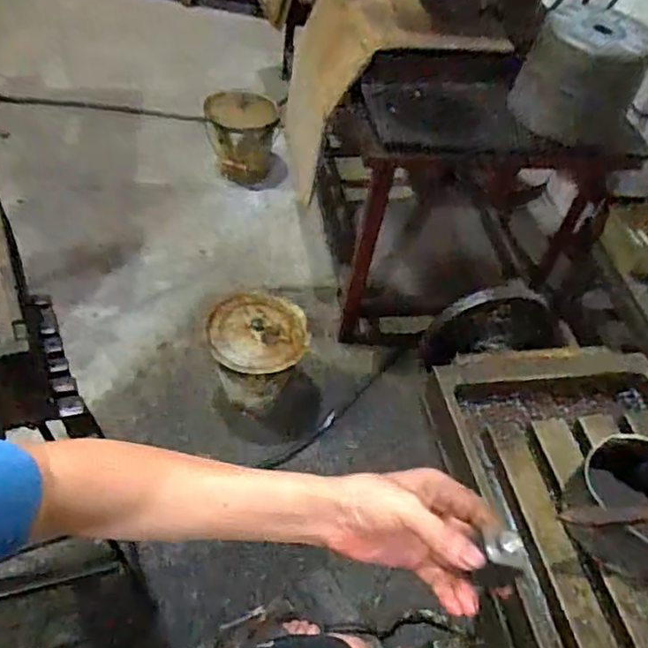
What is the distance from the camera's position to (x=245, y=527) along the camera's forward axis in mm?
419

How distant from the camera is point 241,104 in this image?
6.798 feet

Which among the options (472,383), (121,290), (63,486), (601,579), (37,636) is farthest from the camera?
(121,290)

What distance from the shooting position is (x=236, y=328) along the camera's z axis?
148.3 cm

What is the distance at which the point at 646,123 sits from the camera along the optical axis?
204.0 cm

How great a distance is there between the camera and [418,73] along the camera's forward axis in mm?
1569

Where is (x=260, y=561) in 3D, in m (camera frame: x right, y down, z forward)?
(-0.143, 0.539, 1.341)

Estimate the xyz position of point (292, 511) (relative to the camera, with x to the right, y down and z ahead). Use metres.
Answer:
(-0.022, 0.131, 0.417)

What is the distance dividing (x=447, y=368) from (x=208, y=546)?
0.903 m

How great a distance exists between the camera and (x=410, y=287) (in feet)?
7.388

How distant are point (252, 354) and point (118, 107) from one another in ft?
5.360

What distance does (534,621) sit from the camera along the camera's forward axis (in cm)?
46.8

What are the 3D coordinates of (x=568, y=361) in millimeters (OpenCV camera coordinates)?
(258, 43, 674)

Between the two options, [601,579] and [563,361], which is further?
[563,361]

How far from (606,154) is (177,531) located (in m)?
1.349

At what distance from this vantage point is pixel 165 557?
1302 millimetres

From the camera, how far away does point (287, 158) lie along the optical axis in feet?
8.214

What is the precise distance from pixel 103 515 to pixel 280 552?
102.5 centimetres

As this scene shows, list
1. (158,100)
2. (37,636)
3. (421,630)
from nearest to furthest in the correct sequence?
(37,636) → (421,630) → (158,100)

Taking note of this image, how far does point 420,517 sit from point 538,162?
1.270 m

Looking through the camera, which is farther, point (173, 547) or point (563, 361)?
point (173, 547)

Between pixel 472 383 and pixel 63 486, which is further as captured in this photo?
pixel 472 383

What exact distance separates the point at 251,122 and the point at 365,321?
751mm
